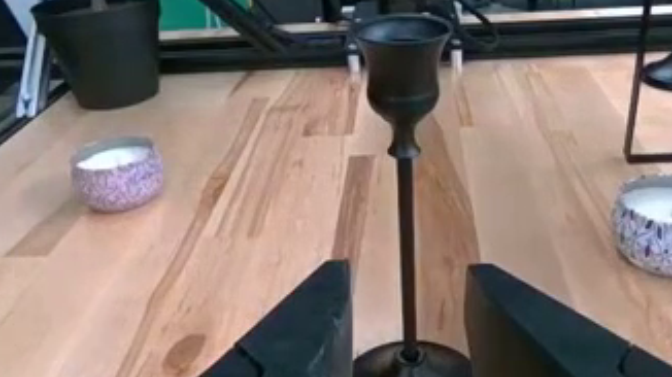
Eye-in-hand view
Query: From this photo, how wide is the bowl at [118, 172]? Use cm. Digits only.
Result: 5.9
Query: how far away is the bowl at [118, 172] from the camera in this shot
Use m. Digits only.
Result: 0.458
